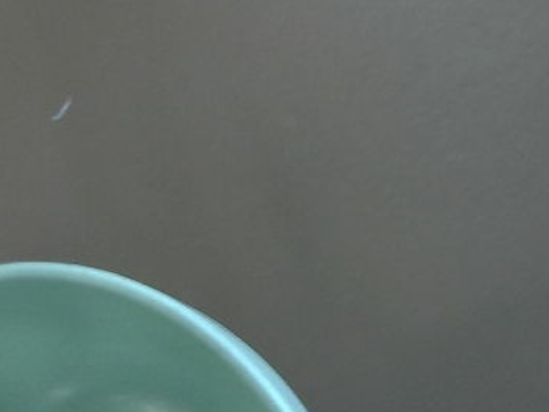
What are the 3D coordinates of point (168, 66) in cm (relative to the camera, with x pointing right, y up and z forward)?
(-4.1, 5.4, 27.5)

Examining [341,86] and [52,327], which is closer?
[52,327]

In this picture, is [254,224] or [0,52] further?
[0,52]

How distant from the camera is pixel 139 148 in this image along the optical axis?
26.9 cm

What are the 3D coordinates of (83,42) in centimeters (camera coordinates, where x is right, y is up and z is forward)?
(-7.7, 6.6, 29.0)

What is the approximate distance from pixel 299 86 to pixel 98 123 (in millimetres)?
80

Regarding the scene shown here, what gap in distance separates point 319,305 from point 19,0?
188mm

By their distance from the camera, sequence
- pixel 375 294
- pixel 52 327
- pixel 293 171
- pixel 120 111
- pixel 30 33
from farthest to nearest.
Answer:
pixel 30 33, pixel 120 111, pixel 293 171, pixel 375 294, pixel 52 327

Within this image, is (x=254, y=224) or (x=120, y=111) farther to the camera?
(x=120, y=111)

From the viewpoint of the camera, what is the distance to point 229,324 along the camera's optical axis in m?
0.24

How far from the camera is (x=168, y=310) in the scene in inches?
8.32

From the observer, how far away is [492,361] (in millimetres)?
211

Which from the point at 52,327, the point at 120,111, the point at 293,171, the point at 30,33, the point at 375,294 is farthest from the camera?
the point at 30,33

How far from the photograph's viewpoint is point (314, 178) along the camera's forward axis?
0.24 metres

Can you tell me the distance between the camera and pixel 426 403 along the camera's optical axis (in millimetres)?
214

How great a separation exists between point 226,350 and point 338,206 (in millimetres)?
63

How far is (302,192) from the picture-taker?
0.801 ft

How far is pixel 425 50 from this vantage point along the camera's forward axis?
0.24 m

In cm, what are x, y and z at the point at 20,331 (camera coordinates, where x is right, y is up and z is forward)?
(-6.7, -3.3, 19.4)

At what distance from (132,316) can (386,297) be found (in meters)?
0.08

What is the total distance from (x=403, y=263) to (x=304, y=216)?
37 mm

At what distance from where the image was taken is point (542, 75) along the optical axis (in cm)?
23.0

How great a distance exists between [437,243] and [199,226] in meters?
0.08
